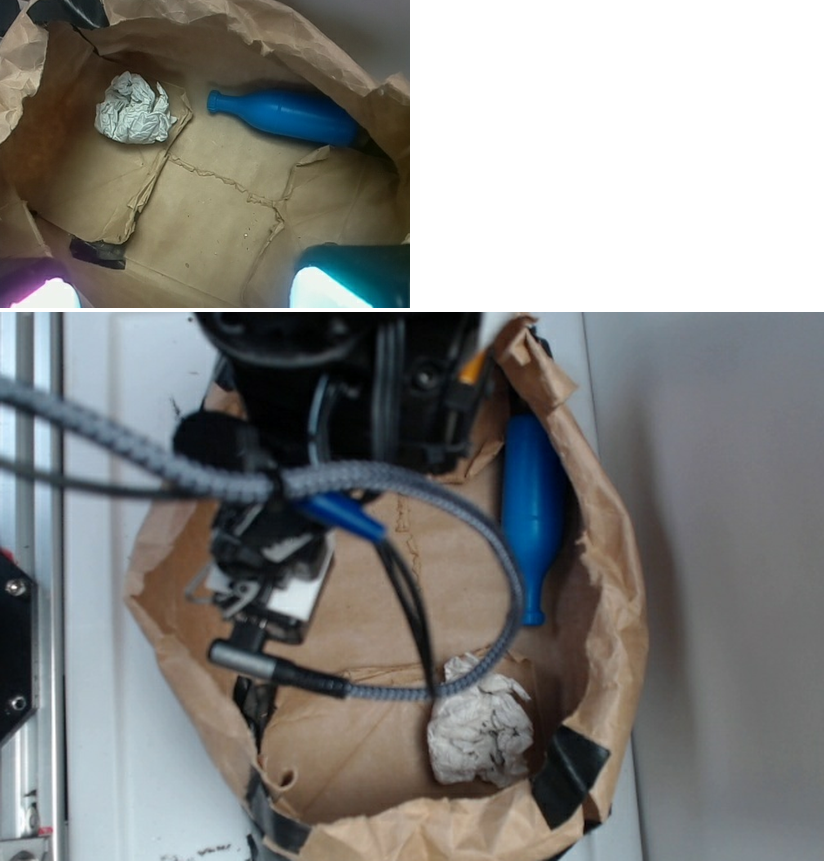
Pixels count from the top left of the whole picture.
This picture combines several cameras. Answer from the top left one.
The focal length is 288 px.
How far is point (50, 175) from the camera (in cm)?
25.3
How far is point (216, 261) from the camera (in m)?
0.235
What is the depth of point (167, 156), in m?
0.243
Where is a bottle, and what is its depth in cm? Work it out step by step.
Location: (287, 117)
Edge pixels: (280, 135), (289, 90)
Size in the image = sqrt((289 - 280)^2 + (135 - 90)^2) = 46 px
True size: about 3.4 cm
Distance = focal length * true size / size in the image = 288 * 3.4 / 46 = 21.3 cm
